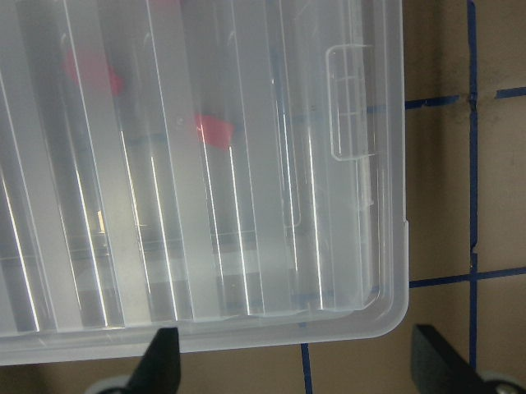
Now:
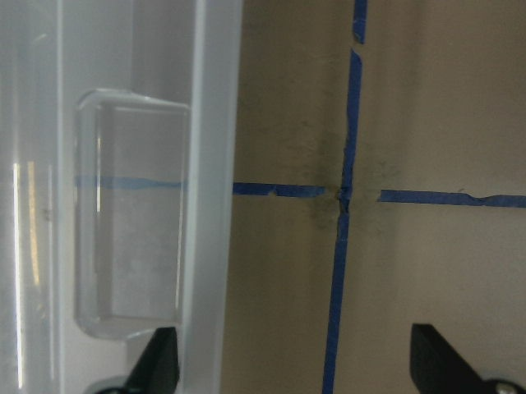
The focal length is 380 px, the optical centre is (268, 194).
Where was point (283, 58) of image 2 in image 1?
[422, 12]
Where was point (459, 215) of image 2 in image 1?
out of view
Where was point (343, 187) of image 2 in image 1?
[471, 93]
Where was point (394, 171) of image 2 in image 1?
[504, 76]
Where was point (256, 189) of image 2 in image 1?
[413, 104]
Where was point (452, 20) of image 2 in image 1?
out of view
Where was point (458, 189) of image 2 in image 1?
out of view
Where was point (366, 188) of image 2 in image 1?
[486, 91]
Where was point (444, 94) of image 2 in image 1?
out of view
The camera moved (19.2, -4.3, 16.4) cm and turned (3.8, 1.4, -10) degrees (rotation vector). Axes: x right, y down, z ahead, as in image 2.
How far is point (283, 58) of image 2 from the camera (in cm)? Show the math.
Same point in image 1: (422, 12)
Lens distortion: small
Without the rotation = (422, 12) rotated by (-3.8, -1.4, 10) degrees = (433, 71)
Parallax in x = 433 - 283 = 150 px
Pixels from centre = 433 - 268 = 165 px
Depth = (focal length * move right - pixels from centre * move ahead) / parallax = (380 * 19.2 - 165 * 16.4) / 150 = (7296 - 2706) / 150 = 4590 / 150 = 30.6 cm
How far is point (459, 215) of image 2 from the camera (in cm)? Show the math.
Same point in image 1: out of view, so can't triangulate
Depth ~ 31.8 cm
